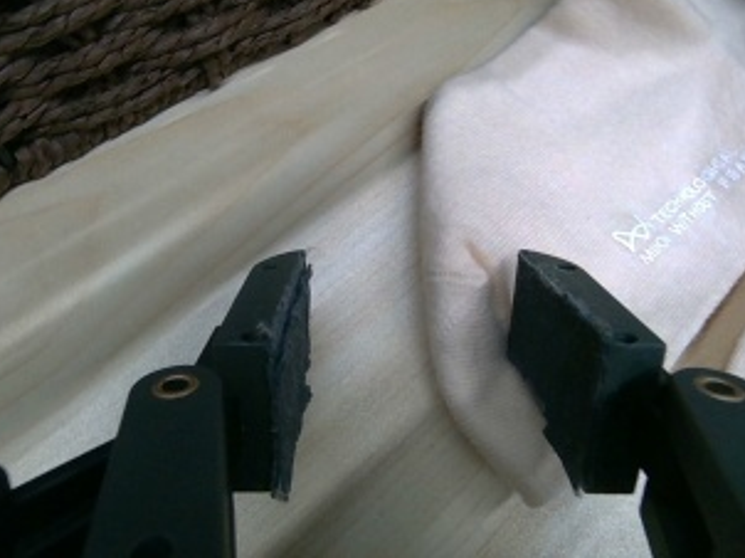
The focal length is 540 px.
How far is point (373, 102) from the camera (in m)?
0.142
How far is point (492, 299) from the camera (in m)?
0.098
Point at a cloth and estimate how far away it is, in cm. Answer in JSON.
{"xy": [647, 139], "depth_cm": 12.4}
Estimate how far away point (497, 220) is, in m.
0.105
